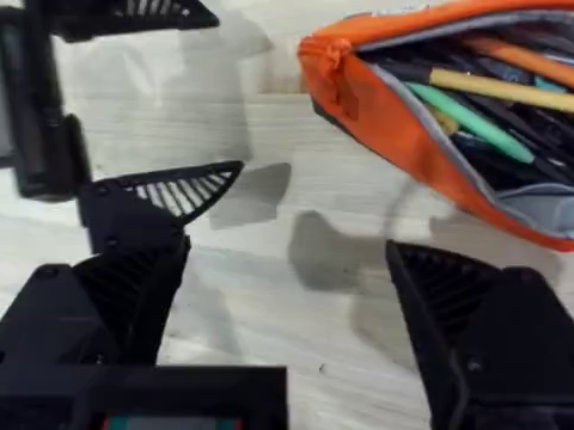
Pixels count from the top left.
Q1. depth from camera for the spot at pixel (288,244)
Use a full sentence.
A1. Seen from the camera, the spot at pixel (288,244) lies at a depth of 370 mm.

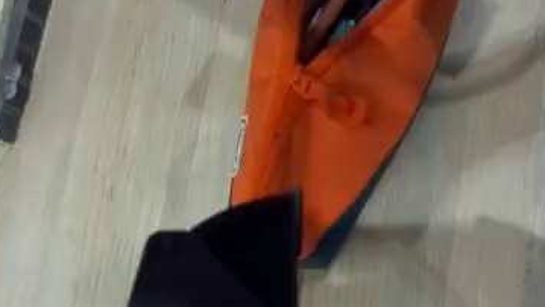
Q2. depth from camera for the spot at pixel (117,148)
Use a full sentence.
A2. Seen from the camera, the spot at pixel (117,148) lies at a depth of 409 mm.

